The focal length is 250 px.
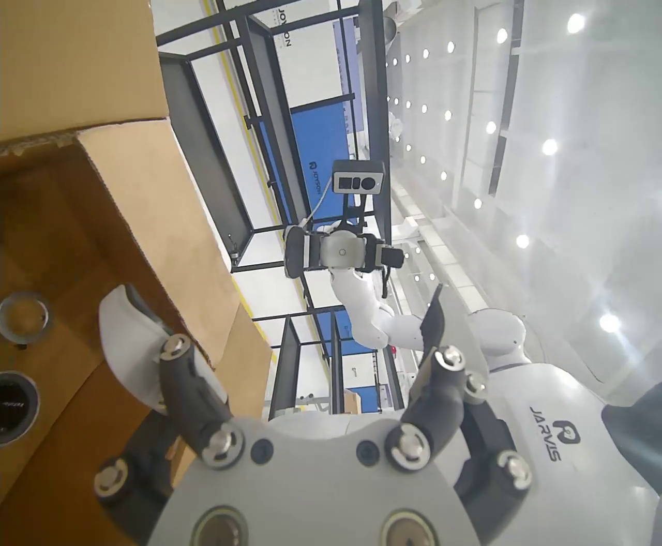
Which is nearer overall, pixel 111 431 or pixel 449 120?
pixel 111 431

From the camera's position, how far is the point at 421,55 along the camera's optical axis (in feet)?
17.268

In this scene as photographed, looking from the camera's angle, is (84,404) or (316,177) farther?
(316,177)

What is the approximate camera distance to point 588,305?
12.124ft

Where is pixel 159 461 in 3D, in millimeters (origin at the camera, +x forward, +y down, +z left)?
(72, 57, 49)

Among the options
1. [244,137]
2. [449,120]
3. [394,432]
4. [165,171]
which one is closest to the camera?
[394,432]

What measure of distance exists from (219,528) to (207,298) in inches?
9.59

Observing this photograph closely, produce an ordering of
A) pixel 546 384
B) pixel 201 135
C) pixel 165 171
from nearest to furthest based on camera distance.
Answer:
pixel 165 171
pixel 546 384
pixel 201 135

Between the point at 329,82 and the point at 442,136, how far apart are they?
14.784 ft

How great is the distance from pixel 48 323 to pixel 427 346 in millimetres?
349

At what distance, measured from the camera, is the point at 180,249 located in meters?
0.229

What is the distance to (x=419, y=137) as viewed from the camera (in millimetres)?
6155

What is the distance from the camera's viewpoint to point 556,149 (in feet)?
11.913

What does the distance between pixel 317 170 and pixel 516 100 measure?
4.126 m

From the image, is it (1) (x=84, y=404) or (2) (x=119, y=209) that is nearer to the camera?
(2) (x=119, y=209)

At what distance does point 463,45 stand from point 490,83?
989mm

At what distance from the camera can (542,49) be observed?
3291 mm

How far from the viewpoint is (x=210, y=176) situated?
1019mm

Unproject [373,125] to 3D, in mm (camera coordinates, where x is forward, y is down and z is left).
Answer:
(821, -512, -192)

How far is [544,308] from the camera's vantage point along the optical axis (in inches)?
175.67

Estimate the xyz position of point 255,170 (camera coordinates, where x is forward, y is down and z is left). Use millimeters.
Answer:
(2828, -1234, 704)

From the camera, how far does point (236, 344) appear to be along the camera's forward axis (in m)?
0.317

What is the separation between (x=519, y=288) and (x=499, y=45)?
4427mm
